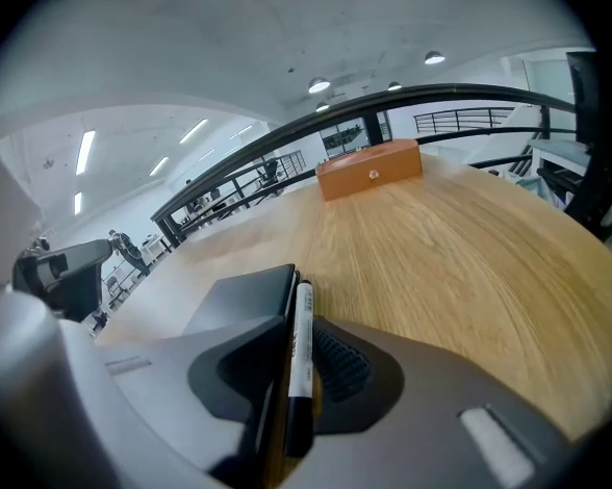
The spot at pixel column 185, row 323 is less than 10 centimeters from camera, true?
no
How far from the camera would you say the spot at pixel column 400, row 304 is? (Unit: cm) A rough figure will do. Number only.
12
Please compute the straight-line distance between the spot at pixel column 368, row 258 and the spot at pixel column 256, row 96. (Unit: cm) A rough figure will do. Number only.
457
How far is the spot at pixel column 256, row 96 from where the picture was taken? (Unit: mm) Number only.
2778
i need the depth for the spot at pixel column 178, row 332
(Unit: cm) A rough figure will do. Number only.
18
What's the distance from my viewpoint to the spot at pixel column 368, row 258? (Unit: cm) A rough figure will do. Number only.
18
